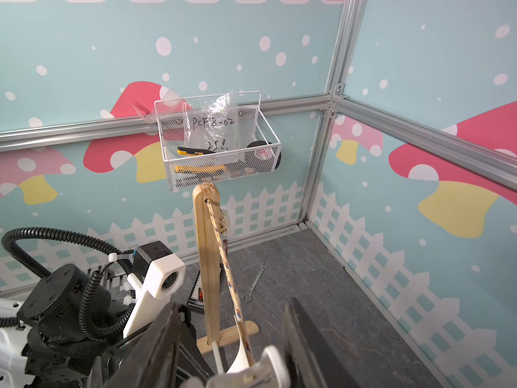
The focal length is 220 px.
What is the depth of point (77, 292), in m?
0.247
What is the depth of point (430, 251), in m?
0.483
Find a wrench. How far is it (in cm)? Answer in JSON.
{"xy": [263, 267], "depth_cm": 69.2}
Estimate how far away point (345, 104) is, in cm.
58.5
